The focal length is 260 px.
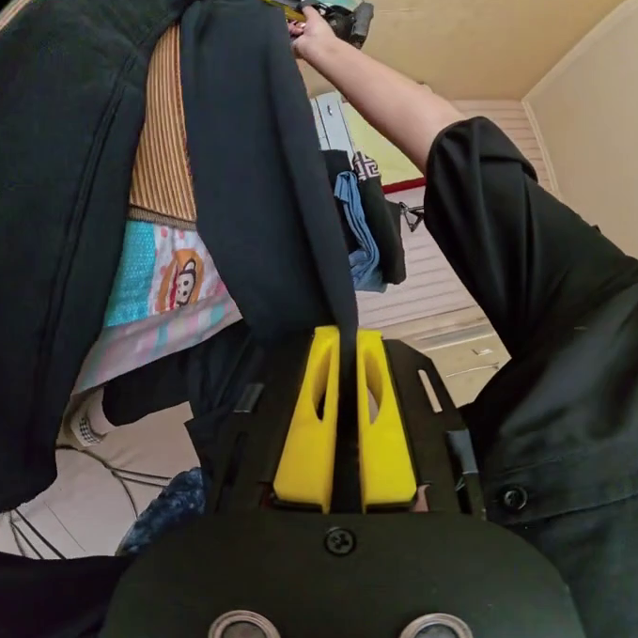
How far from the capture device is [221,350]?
1.754ft

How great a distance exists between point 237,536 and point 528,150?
3417 millimetres

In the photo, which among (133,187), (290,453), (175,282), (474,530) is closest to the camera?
(474,530)

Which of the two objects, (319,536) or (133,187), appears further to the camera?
(133,187)

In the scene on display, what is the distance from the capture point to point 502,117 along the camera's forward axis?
74.08 inches

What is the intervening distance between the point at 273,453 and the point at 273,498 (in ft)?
0.04

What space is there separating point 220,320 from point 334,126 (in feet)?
6.90

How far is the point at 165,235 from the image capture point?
9.92 inches

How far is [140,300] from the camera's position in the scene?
9.32 inches

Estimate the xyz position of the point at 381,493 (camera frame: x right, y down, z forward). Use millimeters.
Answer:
(15, 44, 57)

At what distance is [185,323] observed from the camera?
0.38m

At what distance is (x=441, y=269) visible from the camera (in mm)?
2402

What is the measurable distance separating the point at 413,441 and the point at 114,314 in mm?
255

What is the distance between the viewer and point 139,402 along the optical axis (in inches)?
23.43

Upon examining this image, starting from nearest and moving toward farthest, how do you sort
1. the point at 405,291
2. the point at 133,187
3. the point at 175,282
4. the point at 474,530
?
the point at 474,530, the point at 133,187, the point at 175,282, the point at 405,291

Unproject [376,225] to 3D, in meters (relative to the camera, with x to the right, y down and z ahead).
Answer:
(0.156, -0.262, 0.709)

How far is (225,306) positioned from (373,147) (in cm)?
213.6

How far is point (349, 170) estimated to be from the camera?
0.68m

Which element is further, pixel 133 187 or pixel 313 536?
pixel 133 187

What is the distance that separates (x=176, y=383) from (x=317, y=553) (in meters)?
0.65

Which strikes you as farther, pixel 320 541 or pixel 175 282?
pixel 175 282

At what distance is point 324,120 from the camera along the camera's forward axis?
1.85m

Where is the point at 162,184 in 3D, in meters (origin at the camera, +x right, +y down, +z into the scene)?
(-0.170, -0.143, 0.240)
